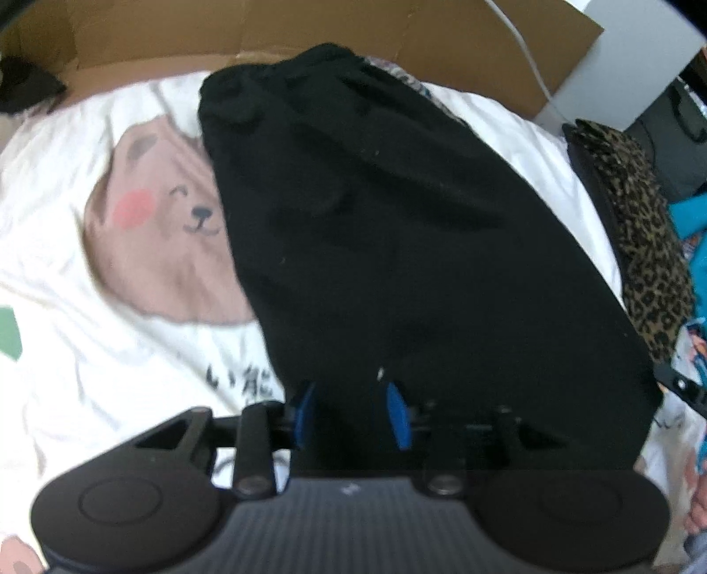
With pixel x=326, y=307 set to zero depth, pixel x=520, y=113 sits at 0.204 m.
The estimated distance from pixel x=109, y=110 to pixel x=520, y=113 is 0.589 m.
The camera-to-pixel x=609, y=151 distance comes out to 0.293 m.
